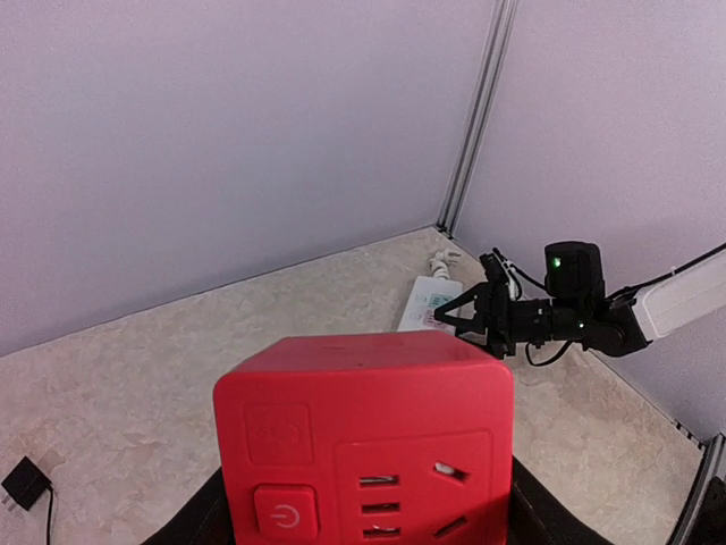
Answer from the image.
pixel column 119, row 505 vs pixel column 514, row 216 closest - Pixel column 119, row 505.
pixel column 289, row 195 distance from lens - 60.6 cm.
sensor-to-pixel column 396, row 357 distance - 8.1 cm.
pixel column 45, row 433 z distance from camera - 34.0 cm.
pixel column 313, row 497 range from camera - 6.7 cm.
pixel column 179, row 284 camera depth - 56.5 cm.
